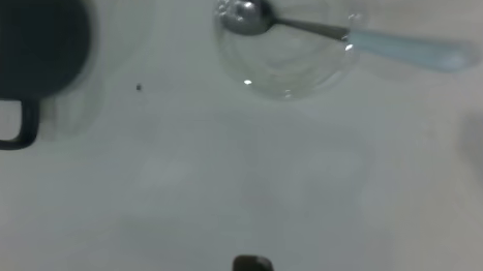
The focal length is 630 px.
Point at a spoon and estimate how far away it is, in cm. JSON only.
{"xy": [244, 11], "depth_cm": 38.0}
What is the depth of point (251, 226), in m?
0.390
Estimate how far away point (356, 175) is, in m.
0.356
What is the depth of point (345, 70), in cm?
35.6
